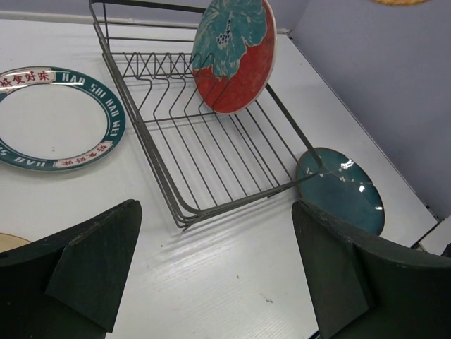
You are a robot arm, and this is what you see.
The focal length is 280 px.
Question: What depth would a depth sensor at the camera report for the rack located at (215, 162)?
A: 49 cm B: 91 cm
Answer: A

Question: In this wrist-cam shot, is the rack located at (215, 162) on the left or the right side of the fingers?
A: right B: left
Answer: B

